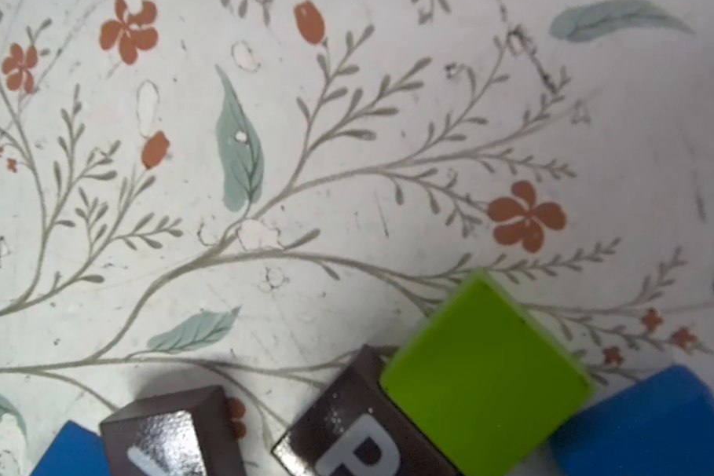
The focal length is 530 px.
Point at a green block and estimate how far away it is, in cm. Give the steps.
Pixel: (485, 383)
Edges: (427, 437), (541, 326)
Span in the image = √((541 - 427)² + (437 - 326)²) = 159 px
True span ≈ 3.1 cm
Depth = focal length · true span / span in the image = 530 · 3.1 / 159 = 10.3 cm
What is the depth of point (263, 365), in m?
0.134
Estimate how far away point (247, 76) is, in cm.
12.7
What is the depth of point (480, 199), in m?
0.114
